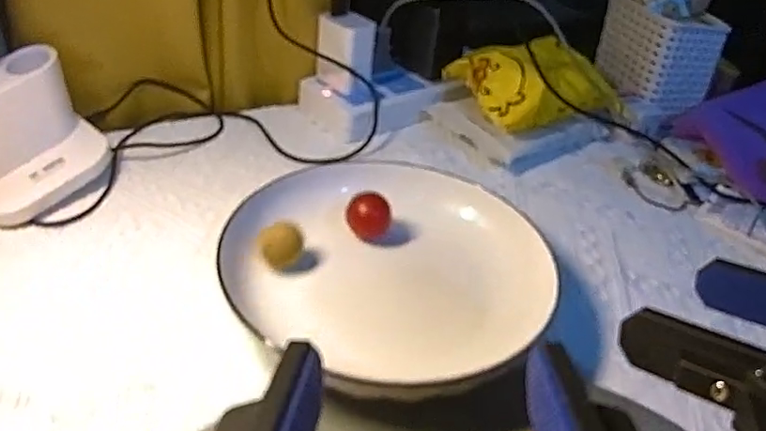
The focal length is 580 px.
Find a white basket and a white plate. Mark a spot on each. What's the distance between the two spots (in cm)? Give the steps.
White basket: at (651, 56), depth ≈ 49.3 cm
White plate: at (436, 306), depth ≈ 30.3 cm
Difference in the image plane ≈ 28.5 cm
Depth difference = 49.3 − 30.3 = 19.0 cm
Total distance = √(difference in the image plane² + depth difference²) = √(28.5² + 19.0²) = 34.3 cm
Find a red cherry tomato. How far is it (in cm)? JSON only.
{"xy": [369, 213], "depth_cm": 32.8}
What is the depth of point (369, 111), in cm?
43.4
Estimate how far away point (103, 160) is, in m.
0.343
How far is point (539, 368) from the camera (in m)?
0.110
